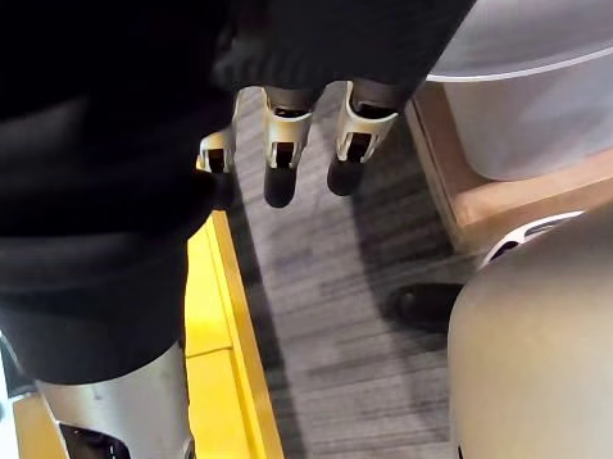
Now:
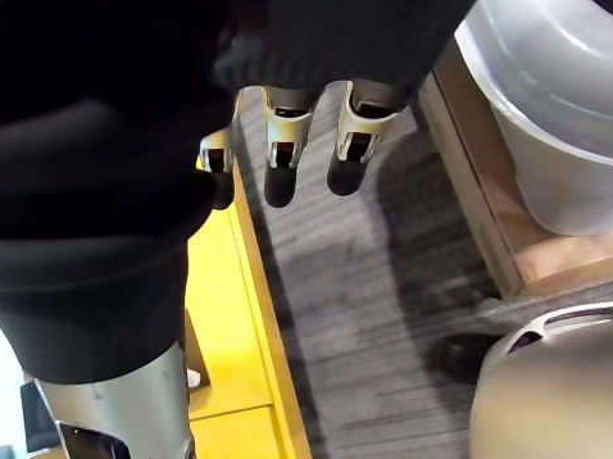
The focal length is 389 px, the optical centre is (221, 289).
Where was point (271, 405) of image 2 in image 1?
[230, 350]
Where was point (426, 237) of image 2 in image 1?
[387, 191]
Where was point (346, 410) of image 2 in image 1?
[310, 358]
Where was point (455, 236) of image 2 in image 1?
[413, 190]
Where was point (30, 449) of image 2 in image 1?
[11, 394]
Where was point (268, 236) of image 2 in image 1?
[240, 193]
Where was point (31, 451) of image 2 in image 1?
[13, 396]
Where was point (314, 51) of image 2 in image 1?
on the gripper
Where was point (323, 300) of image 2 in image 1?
[290, 255]
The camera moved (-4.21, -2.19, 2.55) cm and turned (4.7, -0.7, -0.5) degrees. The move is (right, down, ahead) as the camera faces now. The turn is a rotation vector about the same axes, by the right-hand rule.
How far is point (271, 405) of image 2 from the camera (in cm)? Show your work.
Same point in image 1: (230, 350)
Lens distortion: small
Without the rotation = (230, 350) rotated by (-4.7, 0.7, 0.5) degrees = (234, 383)
Parallax in x = 234 - 271 = -37 px
Pixels from centre = 234 - 221 = 13 px
Depth = (focal length · move right - pixels from centre · move ahead) / parallax = (389 · (-4.21) - 13 · 2.55) / (-37) = (-1637.69 - 33.15) / (-37) = -1670.84 / (-37) = 45.2 cm
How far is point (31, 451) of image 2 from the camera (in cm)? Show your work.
Same point in image 1: (13, 396)
Lens distortion: small
Without the rotation = (13, 396) rotated by (-4.7, 0.7, 0.5) degrees = (13, 429)
Parallax in y = 429 - 451 = -22 px
Pixels from centre = 429 - 289 = 140 px
Depth = (focal length · move down - pixels from centre · move ahead) / parallax = (389 · (-2.19) - 140 · 2.55) / (-22) = (-851.91 - 357) / (-22) = -1208.91 / (-22) = 55.0 cm
